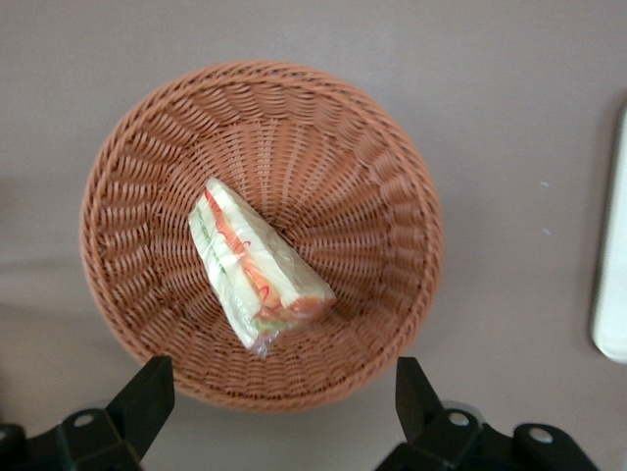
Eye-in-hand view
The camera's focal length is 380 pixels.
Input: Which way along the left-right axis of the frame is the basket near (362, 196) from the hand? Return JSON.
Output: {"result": "right"}
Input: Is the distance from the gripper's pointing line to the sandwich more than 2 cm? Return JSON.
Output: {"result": true}
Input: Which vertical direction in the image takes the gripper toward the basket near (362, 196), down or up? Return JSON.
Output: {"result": "up"}
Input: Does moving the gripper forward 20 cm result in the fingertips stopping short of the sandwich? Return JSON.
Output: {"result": false}
